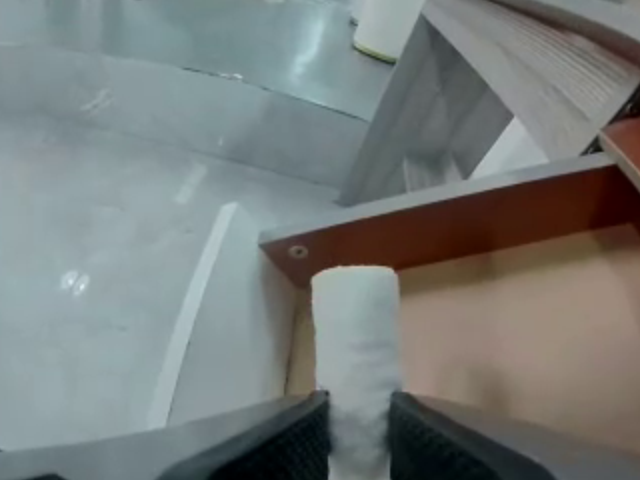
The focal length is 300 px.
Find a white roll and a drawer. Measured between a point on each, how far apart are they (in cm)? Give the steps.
White roll: at (357, 333), depth ≈ 10.9 cm
Drawer: at (595, 333), depth ≈ 13.4 cm
Offset across the image ≈ 12.8 cm
Depth offset = 13.4 - 10.9 = 2.5 cm
Distance = √(offset across the image² + depth offset²) = √(12.8² + 2.5²) = 13.0 cm
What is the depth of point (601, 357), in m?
0.125
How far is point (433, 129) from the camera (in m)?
0.785
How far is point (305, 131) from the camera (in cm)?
88.9
